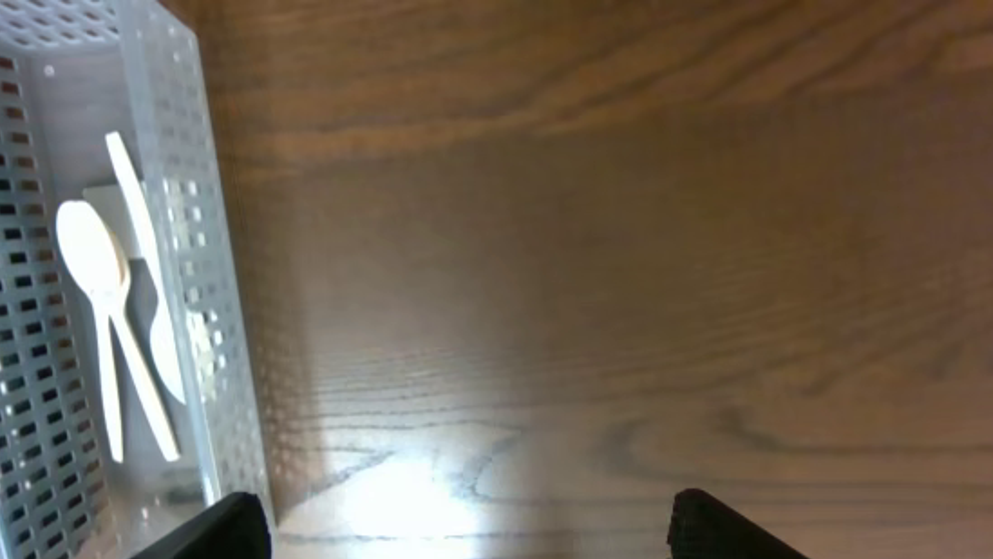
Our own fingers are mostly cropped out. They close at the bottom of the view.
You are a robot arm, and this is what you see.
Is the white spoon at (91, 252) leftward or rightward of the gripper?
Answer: left
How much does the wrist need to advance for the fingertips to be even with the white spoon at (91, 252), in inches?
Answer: approx. 10.0 inches
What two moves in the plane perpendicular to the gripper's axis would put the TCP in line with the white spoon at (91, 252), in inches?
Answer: left 8.5 inches; down 1.3 inches
